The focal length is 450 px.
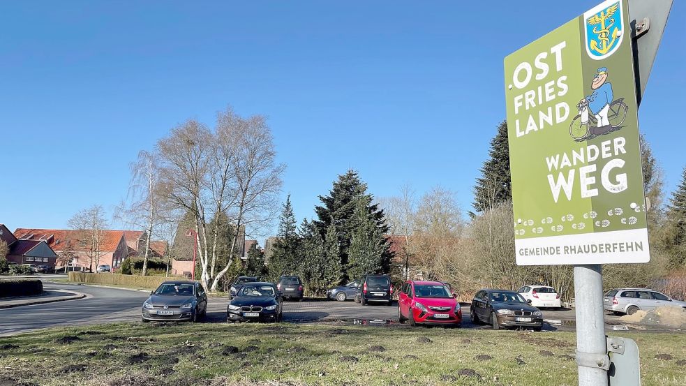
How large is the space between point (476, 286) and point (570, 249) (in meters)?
31.8

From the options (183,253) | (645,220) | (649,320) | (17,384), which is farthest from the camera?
(183,253)

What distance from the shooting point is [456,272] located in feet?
115

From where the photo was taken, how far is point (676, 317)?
65.2 feet

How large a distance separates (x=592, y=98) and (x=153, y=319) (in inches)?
618

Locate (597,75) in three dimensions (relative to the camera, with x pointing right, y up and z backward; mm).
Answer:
(1495, 690, -2627)

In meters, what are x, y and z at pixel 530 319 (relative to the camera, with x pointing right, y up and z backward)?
(6.48, -4.38, -15.47)

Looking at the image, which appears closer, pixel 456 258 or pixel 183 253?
pixel 456 258

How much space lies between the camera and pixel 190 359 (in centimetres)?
798

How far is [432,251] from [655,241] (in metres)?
18.1

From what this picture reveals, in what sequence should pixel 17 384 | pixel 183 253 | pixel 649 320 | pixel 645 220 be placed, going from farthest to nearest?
pixel 183 253, pixel 649 320, pixel 17 384, pixel 645 220

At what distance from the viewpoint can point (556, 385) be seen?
640 cm

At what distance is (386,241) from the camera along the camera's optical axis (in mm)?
43750

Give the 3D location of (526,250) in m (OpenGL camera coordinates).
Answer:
(1.24, -0.39, -3.03)

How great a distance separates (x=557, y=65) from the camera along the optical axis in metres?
2.88

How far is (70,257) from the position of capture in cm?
7956

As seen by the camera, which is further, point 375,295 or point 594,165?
point 375,295

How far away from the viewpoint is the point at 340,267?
40969mm

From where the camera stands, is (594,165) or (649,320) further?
(649,320)

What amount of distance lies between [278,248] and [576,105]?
140 ft

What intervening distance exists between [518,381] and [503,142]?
129 ft

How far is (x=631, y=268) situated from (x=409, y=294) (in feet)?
68.7

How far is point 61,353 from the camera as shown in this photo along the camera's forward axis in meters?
8.79
